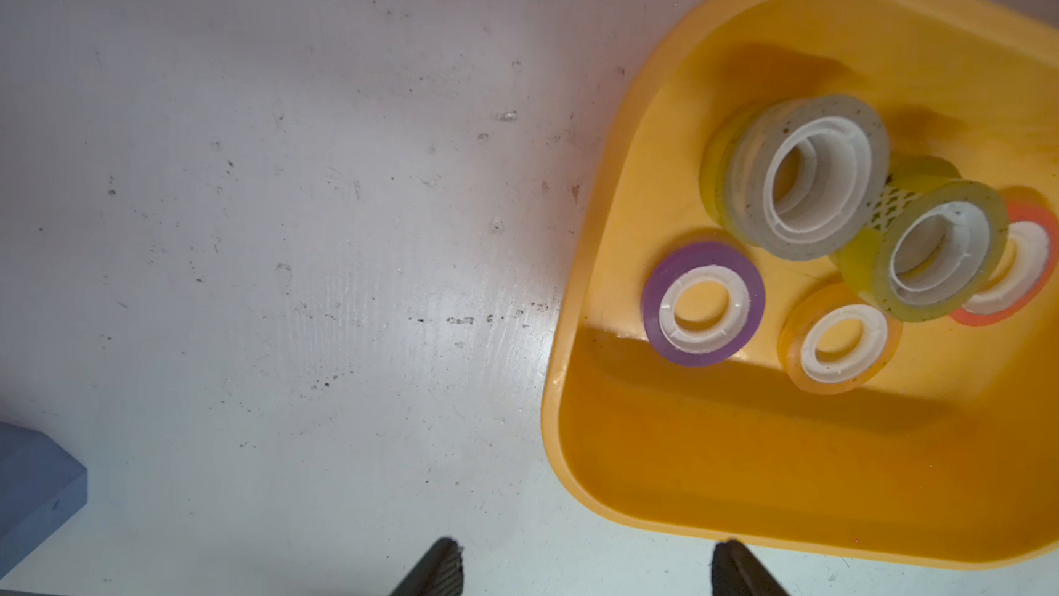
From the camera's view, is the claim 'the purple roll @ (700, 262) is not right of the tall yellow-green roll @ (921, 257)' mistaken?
no
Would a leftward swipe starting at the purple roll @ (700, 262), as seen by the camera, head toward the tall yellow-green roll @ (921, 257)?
no
